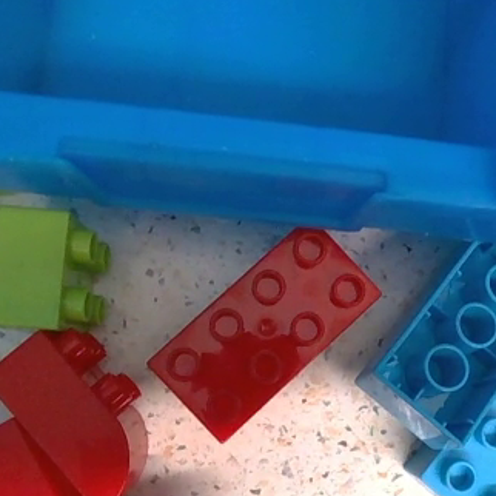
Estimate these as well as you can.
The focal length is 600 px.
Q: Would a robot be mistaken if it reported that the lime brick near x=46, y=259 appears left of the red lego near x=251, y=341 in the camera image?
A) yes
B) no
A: B
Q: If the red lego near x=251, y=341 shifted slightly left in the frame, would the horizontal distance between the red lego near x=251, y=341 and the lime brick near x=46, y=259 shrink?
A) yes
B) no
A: A
